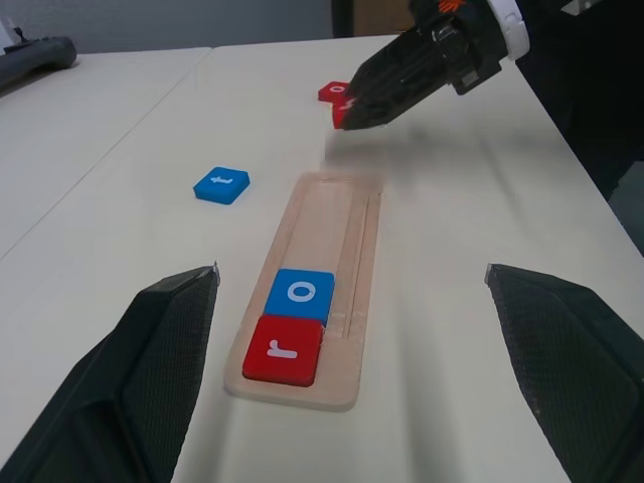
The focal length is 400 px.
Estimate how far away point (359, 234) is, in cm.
26.5
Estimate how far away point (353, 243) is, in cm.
25.9
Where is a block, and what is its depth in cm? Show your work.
Position in the image: (222, 185)
Opposite edges: (199, 181), (244, 189)
Apparent size = √((244 − 199)² + (189 − 181)²) = 46 px
Real size ≈ 3.7 cm
Distance = focal length × real size ÷ apparent size = 400 × 3.7 ÷ 46 = 32.2 cm
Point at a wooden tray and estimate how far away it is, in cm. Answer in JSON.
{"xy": [327, 230], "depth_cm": 27.0}
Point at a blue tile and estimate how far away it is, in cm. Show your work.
Position in the image: (300, 292)
Opposite edges: (272, 287), (330, 299)
Apparent size = √((330 − 272)² + (299 − 287)²) = 59 px
Real size ≈ 3.4 cm
Distance = focal length × real size ÷ apparent size = 400 × 3.4 ÷ 59 = 23.1 cm
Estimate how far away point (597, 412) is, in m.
0.065
